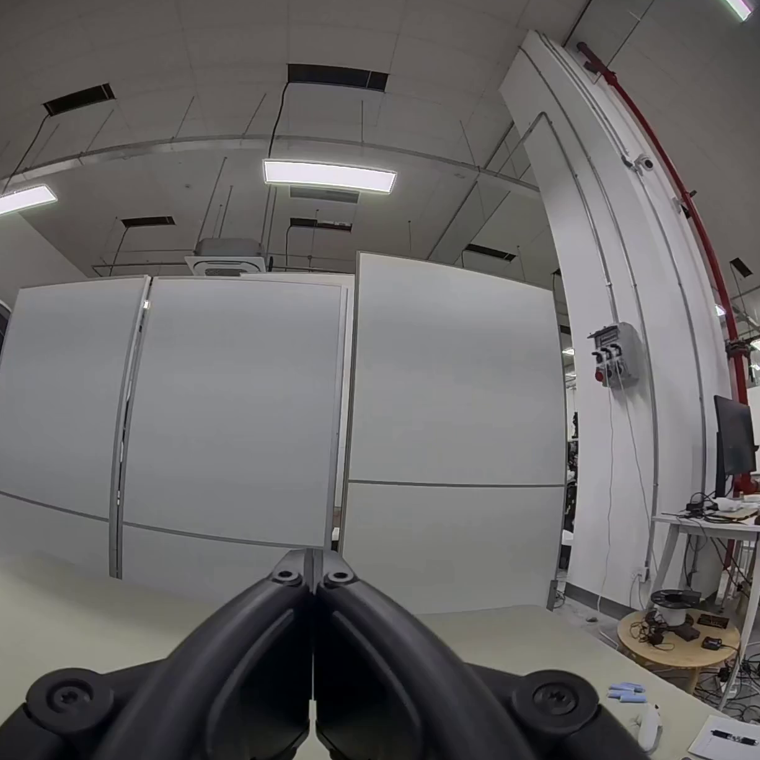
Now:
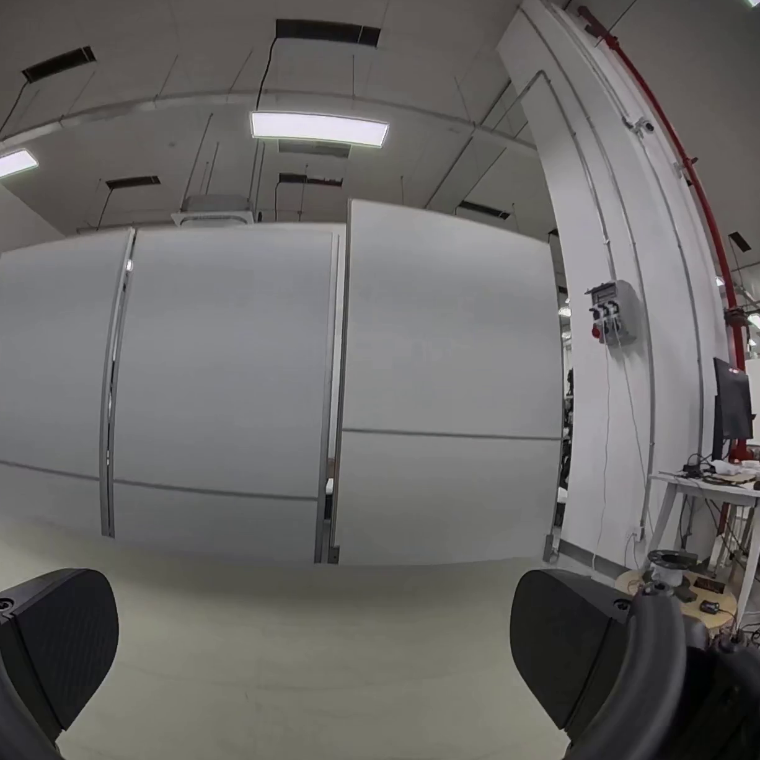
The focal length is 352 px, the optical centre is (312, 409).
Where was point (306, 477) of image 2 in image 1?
[312, 525]
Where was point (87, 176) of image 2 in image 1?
[104, 213]
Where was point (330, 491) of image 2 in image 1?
[336, 539]
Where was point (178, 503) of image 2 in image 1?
[186, 546]
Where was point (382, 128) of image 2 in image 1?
[391, 175]
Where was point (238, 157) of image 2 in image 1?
[250, 201]
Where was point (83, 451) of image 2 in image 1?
[94, 490]
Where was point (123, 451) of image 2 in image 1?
[133, 493]
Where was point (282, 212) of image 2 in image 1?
[293, 256]
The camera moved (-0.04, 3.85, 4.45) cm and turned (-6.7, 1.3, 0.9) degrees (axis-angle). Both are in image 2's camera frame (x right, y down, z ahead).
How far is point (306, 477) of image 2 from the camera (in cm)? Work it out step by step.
Same point in image 1: (312, 525)
Lens distortion: small
With the camera's turn undone = (312, 525) rotated by (6.7, -1.3, -0.9) degrees = (306, 481)
Disparity in y = 481 − 477 = 4 px, too small to triangulate
Estimated depth ≈ 151.3 cm
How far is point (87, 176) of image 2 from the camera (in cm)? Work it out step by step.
Same point in image 1: (104, 213)
Lens distortion: too large to triangulate
Estimated depth ≈ 516.0 cm
